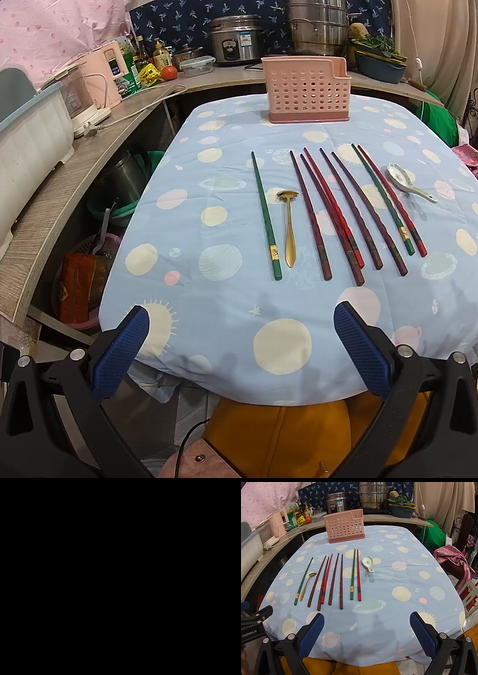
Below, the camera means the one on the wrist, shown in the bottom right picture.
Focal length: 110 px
Ranking the rice cooker at (x=336, y=503) and the stacked steel steamer pot at (x=372, y=493) by depth, the farther comes out as the rice cooker.
Out of the spot at (x=339, y=523) and the bare blue tablecloth at (x=400, y=575), the one further from the camera is the spot at (x=339, y=523).
The camera is separated from the spot at (x=294, y=659) by 4.2 cm.
